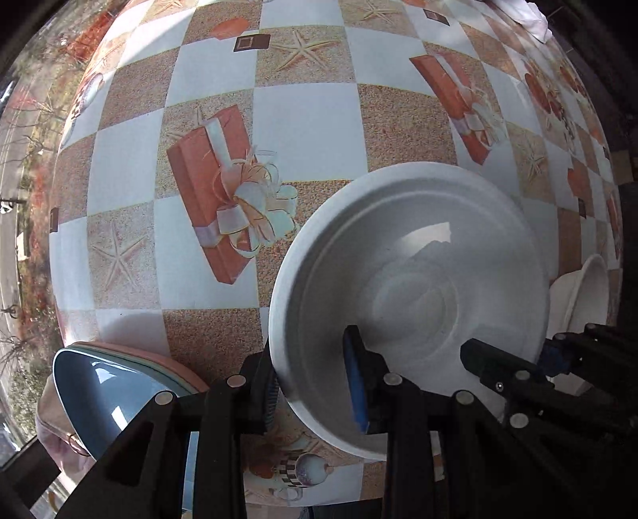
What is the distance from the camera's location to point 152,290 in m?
0.134

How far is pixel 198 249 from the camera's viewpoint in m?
0.133

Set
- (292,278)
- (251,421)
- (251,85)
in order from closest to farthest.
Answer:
1. (251,421)
2. (292,278)
3. (251,85)

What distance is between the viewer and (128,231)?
0.129 m

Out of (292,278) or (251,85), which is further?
(251,85)

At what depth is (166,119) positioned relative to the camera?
0.122 metres

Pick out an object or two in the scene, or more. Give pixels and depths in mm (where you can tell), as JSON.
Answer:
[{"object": "white cloth", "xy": [526, 15]}, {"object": "table", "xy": [306, 119], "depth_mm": 126}, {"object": "white plate", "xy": [411, 287], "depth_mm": 139}]

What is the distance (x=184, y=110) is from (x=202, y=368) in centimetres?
17.2

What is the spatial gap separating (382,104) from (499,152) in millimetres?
98

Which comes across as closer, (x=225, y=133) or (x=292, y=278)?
(x=292, y=278)

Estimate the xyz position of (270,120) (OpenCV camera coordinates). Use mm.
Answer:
(-26, -90, 126)

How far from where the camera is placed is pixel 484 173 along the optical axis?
132 mm

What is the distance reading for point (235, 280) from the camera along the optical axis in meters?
0.135

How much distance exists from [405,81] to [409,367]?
0.191 m

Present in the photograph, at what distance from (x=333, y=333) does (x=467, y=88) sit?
0.209 m

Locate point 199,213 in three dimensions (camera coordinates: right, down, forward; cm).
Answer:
(-6.7, -3.4, 13.1)

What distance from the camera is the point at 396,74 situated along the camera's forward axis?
0.397ft

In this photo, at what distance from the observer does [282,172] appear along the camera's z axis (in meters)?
0.130
